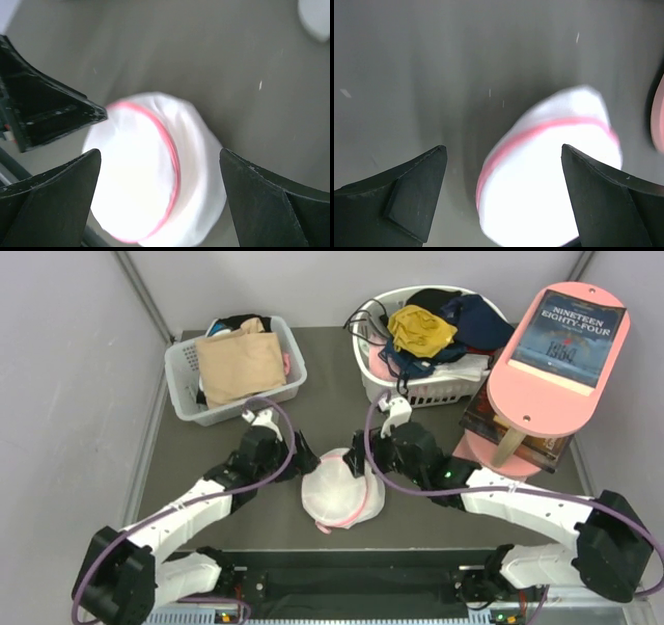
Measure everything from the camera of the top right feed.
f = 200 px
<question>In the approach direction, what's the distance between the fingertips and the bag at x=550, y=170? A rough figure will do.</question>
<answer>About 5 mm.</answer>
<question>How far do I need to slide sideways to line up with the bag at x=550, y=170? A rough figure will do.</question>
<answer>Right by 44 mm.</answer>
